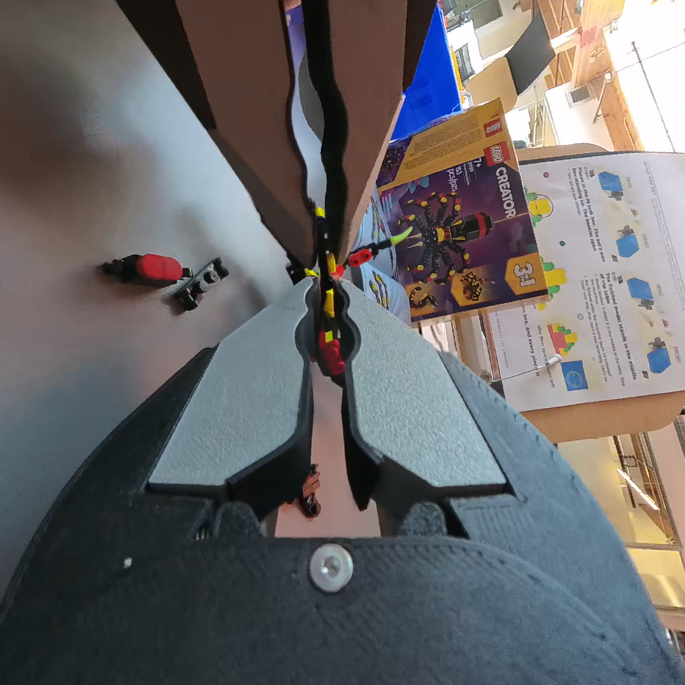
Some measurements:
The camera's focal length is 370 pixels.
[request] The surface at [650, 246]: how much farther than the surface at [56, 32]? A rough figure will do.
[reply] 333 mm more distance.
[request] what depth is the box at [459, 228] at
A rough figure will do.
[reply] 355 mm, roughly.
[request] Give me the range from the camera to the surface at [23, 66]. A rough figure will do.
[reply] Roughly 95 mm.
[request] does the surface at [364, 516] sit further than 500 mm away from the lens
Return a boolean.
[reply] False
